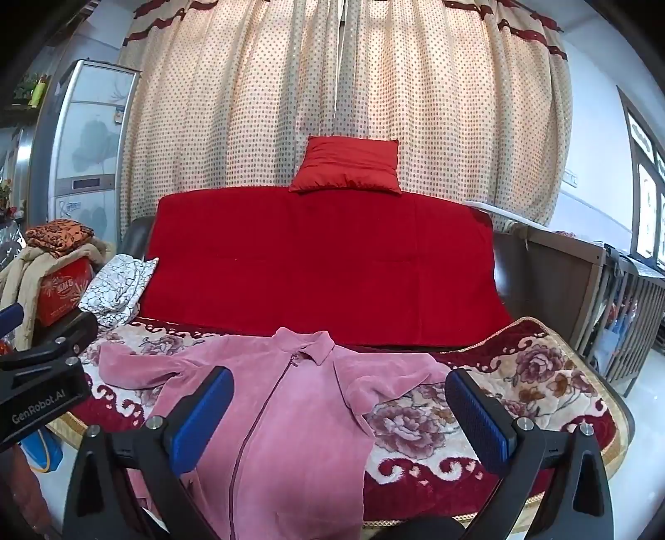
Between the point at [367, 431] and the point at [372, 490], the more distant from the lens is the point at [367, 431].
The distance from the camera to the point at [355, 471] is 31.8 cm.
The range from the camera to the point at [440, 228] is 81.4 cm.
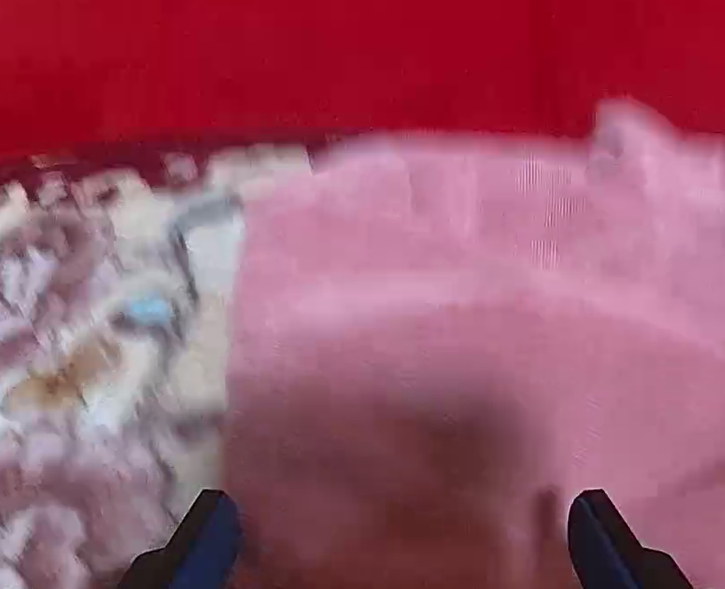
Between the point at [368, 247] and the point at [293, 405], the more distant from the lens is the point at [368, 247].
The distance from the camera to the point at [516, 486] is 12.7 cm.
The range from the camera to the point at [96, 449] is 16.2 cm.
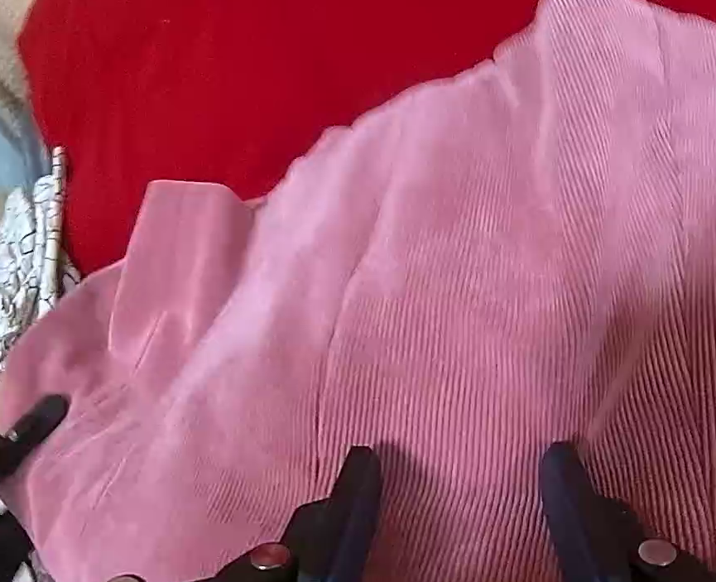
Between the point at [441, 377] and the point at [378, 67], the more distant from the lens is the point at [378, 67].
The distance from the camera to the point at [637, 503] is 8.8 cm.
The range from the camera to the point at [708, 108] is 12.6 cm.
